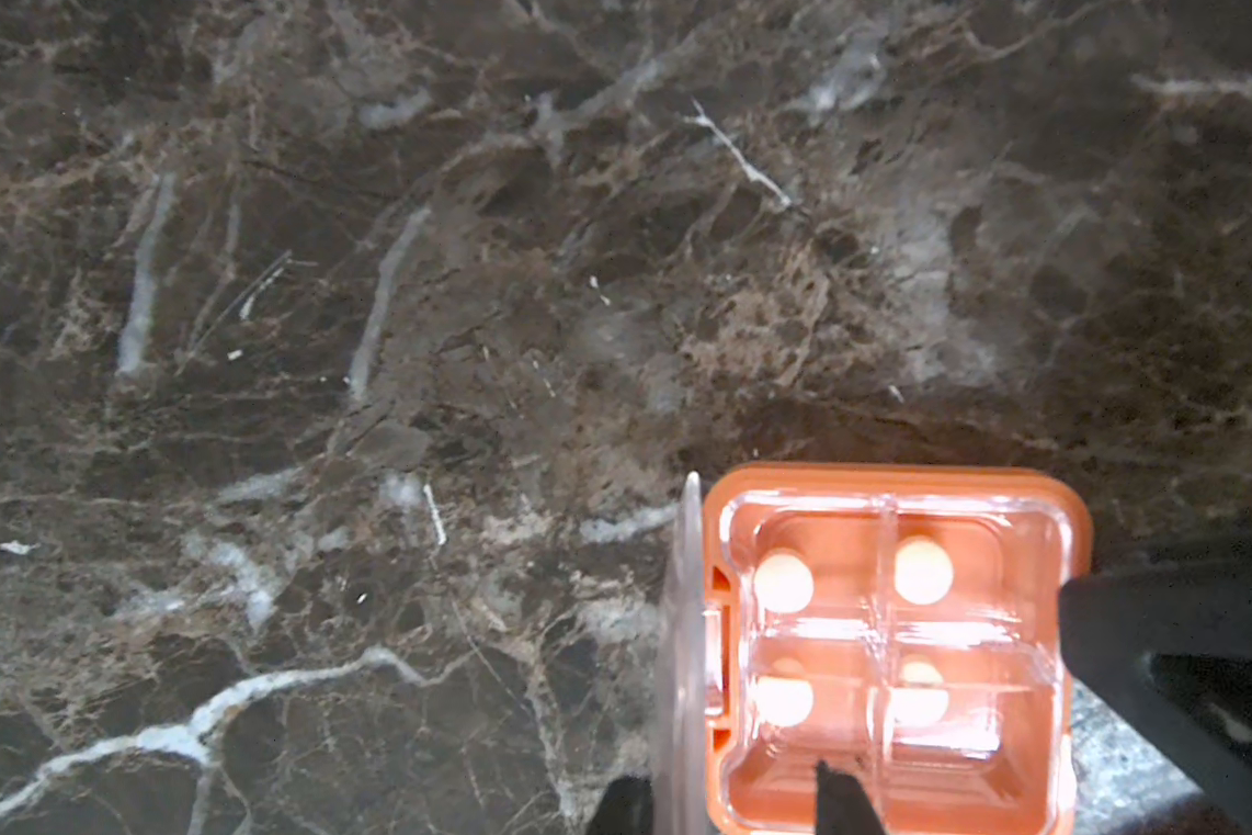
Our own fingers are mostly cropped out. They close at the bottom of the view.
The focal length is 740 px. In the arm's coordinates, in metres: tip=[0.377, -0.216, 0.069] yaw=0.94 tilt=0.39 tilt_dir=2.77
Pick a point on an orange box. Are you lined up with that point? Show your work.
Orange box: at (883, 661)
Going straight down, the gripper lands at: (755, 666)
Offset right in the image ≈ 0.024 m
Offset up in the image ≈ 0.001 m
Image right, in the arm's axes = (cos(yaw), sin(yaw)) = (cos(0.94), sin(0.94)) = (0.590, 0.808)
Image up, in the arm's axes = (-sin(yaw), cos(yaw)) = (-0.808, 0.590)
Move = offset right × image right + offset up × image up = 0.024 × (0.590, 0.808) + 0.001 × (-0.808, 0.590) = (0.013, 0.020) m
Goal = tip + move = (0.377, -0.216) + (0.013, 0.020) = (0.390, -0.196) m
Distance to move = √(0.013² + 0.020²) = 0.024 m
Lined up (within 0.02 m)? 0.024 ≥ 0.02, so no
